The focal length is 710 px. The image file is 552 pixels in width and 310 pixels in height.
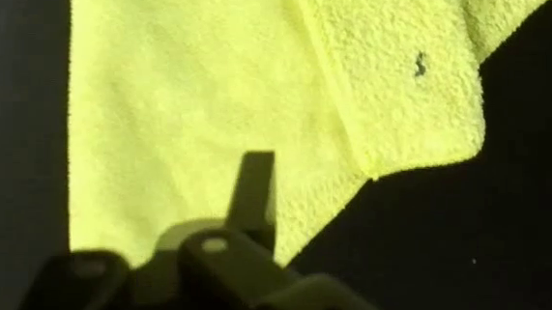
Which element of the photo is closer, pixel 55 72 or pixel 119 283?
pixel 119 283

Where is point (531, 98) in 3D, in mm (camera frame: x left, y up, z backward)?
(-105, 23, -286)

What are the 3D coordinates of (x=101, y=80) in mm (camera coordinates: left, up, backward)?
(63, 27, -259)

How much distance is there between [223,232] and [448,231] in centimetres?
21.6

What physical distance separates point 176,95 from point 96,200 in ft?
0.17

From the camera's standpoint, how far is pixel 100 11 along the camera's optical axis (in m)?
0.25

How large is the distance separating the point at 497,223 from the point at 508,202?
0.039 ft

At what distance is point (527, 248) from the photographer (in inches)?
12.89

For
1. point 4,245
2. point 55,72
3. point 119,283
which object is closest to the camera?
point 119,283

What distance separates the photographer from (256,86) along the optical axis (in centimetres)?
26.1

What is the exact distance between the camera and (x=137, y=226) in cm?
28.3

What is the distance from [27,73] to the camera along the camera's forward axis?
267mm

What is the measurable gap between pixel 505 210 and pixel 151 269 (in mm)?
229

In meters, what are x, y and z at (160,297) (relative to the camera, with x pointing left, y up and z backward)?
(0.018, -0.022, -0.115)

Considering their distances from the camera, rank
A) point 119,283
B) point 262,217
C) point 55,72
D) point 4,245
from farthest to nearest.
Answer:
point 4,245 > point 55,72 > point 262,217 > point 119,283

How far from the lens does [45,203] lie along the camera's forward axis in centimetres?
30.2

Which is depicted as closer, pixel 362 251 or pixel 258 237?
pixel 258 237

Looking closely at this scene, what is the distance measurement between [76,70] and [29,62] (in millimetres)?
21

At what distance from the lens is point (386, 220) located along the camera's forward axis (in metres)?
0.32

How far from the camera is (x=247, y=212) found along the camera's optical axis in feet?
0.43

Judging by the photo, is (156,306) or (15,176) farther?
(15,176)

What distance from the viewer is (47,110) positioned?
0.907 feet

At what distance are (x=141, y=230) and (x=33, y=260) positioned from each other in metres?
0.06
